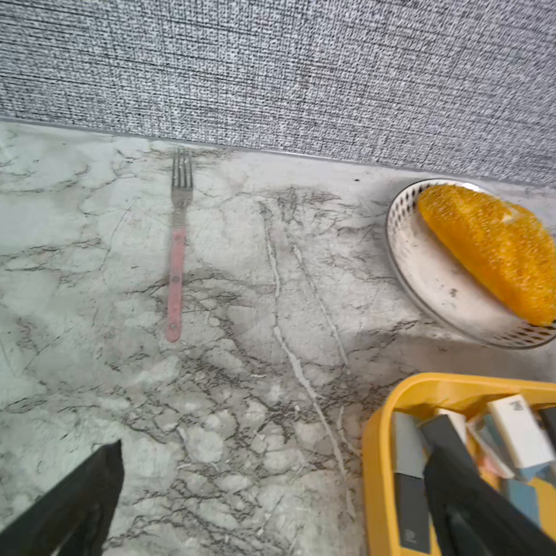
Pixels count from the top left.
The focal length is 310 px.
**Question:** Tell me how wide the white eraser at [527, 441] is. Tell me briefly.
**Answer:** 2.8 centimeters or so.

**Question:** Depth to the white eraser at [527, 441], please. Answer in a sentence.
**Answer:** The white eraser at [527, 441] sits about 23.1 centimeters away.

